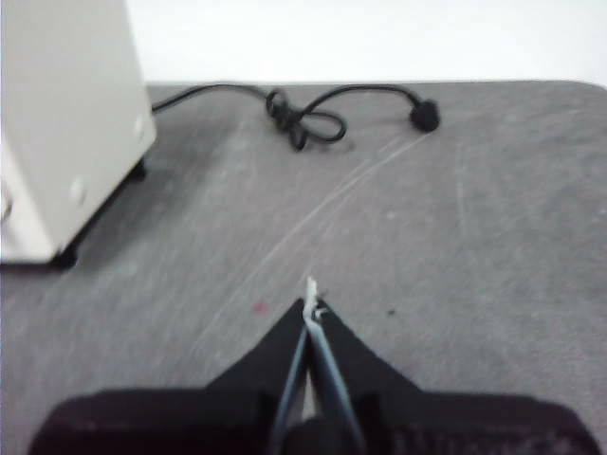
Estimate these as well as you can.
Identify the one closer to the camera: the point at x=165, y=17 or the point at x=35, y=212.
The point at x=35, y=212.
How much more distant than the point at x=458, y=306 is the point at x=490, y=148 in cm?
20.5 cm.
I need to know if the point at x=79, y=105 is closer than 50 cm to the camera.
Yes.
Compute the depth of the point at x=133, y=191 in camera coordinates. (Unit: cm)
43.1 cm.
What's the distance from my viewpoint to the point at x=153, y=63 in cm?
70.8 cm.
